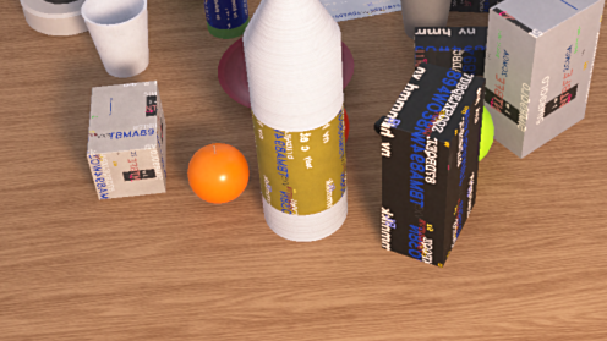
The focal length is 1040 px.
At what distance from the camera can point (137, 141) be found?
3.552ft

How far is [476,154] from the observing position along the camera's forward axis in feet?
3.356

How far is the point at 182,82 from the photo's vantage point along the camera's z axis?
4.103 feet

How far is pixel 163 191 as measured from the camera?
3.676 feet

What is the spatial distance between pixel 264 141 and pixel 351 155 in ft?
0.623

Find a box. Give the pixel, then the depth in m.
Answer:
[126, 139], 1.085 m

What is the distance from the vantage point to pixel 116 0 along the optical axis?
1255 millimetres

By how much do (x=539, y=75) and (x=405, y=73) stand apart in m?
0.222

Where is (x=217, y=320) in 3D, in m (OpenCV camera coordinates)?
(-0.083, 0.144, 1.000)

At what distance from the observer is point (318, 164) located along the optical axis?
989 mm

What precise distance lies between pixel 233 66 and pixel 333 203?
0.285 metres

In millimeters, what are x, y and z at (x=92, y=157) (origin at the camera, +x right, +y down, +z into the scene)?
(-218, -14, 1075)

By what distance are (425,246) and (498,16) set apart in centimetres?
24.4

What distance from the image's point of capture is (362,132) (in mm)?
1172

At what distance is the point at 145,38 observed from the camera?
48.83 inches

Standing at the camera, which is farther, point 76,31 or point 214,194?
point 76,31
